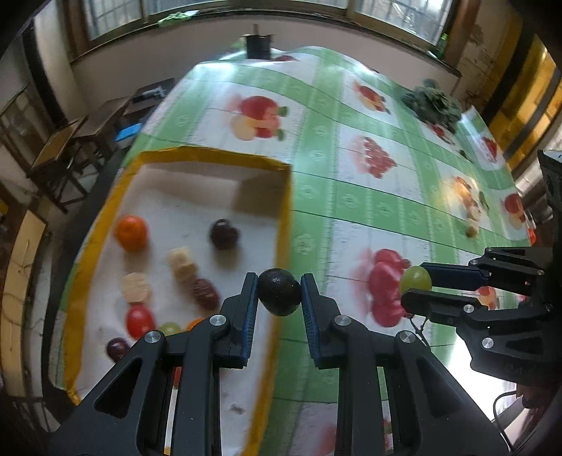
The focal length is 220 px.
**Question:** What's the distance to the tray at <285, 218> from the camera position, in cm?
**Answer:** Around 19.5 cm.

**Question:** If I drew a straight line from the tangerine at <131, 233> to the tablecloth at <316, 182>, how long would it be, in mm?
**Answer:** 218 mm

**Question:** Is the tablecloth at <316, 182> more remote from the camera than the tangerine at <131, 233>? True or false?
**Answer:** true

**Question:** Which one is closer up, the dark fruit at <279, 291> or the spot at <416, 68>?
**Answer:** It looks like the dark fruit at <279, 291> is nearer.

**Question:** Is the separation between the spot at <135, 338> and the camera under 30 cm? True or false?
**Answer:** true

